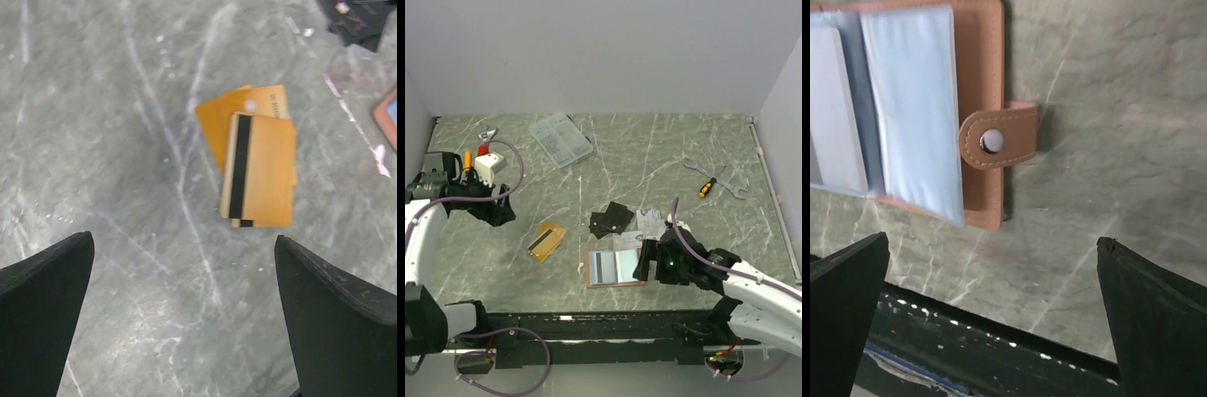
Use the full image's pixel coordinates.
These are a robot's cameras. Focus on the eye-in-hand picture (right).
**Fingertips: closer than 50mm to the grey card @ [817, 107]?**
No

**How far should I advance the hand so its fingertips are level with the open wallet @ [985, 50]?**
62mm

